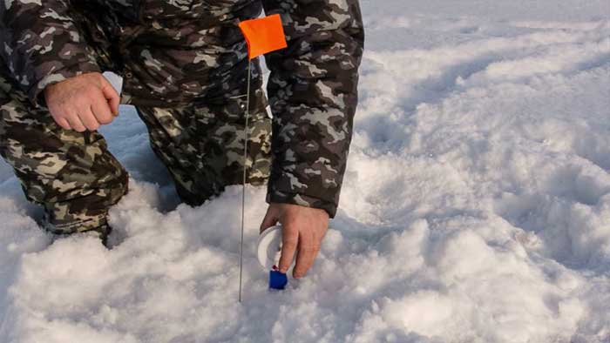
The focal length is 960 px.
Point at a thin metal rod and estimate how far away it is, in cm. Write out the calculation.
Pixel: (243, 185)
Opposite edges: (240, 300), (248, 60)
Size in the image = √((248 - 240)² + (300 - 60)²) = 240 px
Physical size ≈ 34.7 cm
Distance = focal length × physical size / size in the image = 960 × 34.7 / 240 = 138.8 cm
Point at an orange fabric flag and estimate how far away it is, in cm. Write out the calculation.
Pixel: (263, 35)
Opposite edges: (246, 40), (283, 29)
Size in the image = √((283 - 246)² + (40 - 29)²) = 39 px
Physical size ≈ 5.4 cm
Distance = focal length × physical size / size in the image = 960 × 5.4 / 39 = 132.9 cm
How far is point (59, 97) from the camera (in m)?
1.29
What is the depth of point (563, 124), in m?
1.81
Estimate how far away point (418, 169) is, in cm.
172.0
